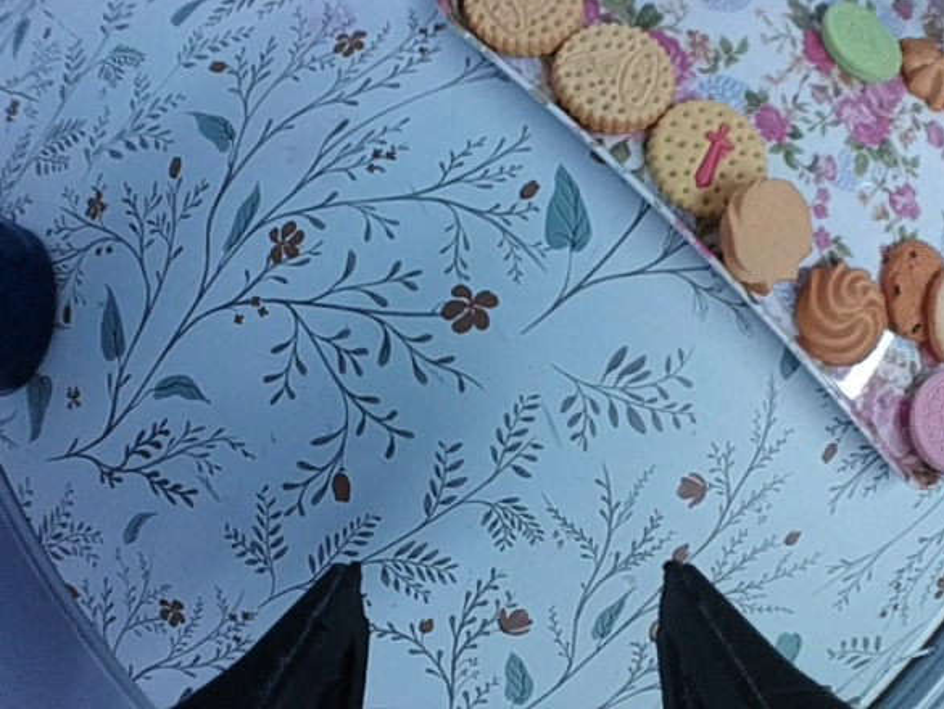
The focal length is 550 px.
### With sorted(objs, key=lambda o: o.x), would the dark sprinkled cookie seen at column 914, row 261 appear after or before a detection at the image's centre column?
after

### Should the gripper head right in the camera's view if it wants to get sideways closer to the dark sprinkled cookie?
yes

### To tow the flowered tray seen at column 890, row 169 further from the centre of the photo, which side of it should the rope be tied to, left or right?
right

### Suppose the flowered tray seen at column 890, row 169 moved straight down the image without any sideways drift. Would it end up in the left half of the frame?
no

